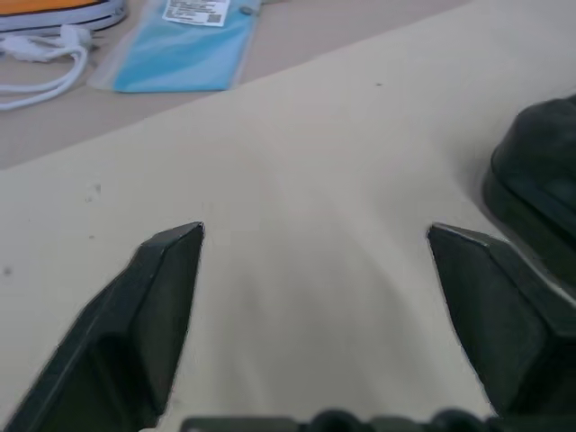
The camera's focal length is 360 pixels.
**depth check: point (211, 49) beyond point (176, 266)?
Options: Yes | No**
Yes

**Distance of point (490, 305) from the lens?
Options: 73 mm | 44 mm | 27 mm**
73 mm

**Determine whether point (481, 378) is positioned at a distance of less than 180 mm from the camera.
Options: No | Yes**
Yes

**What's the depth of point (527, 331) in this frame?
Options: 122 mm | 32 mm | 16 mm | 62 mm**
62 mm

